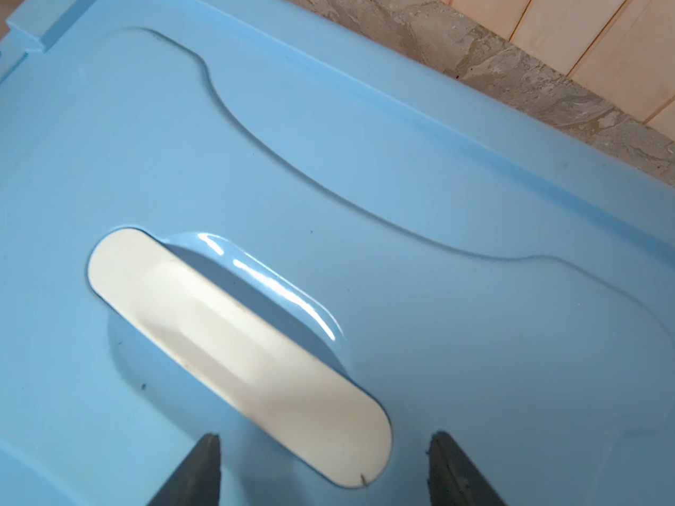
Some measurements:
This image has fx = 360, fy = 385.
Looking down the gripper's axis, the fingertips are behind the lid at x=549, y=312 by 0.029 meters.
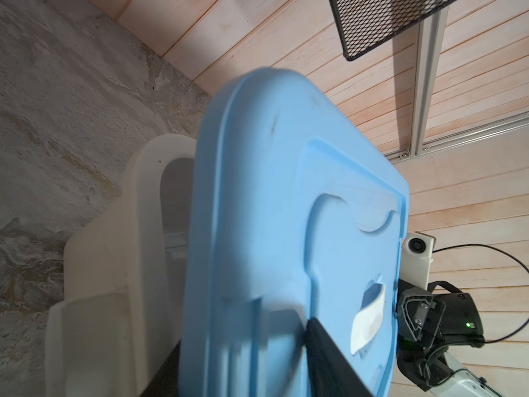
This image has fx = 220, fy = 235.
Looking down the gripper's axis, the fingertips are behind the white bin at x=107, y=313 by 0.008 meters.
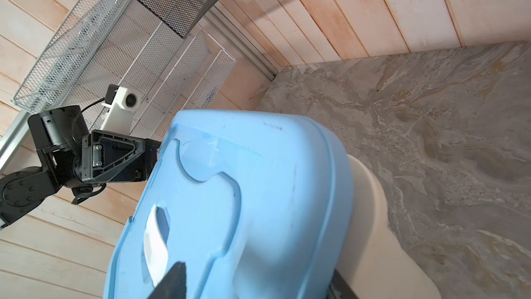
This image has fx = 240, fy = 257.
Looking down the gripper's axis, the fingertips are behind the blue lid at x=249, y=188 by 0.028 meters.
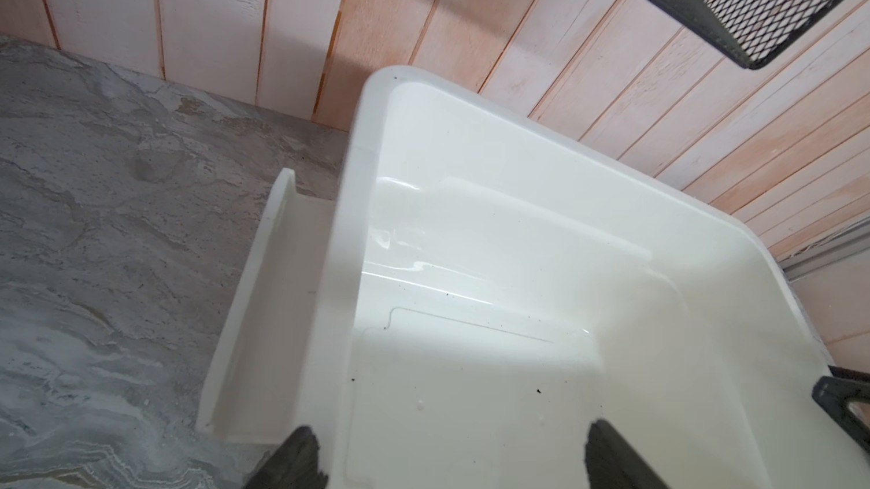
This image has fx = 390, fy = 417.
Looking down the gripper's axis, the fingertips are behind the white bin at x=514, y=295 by 0.230 meters.
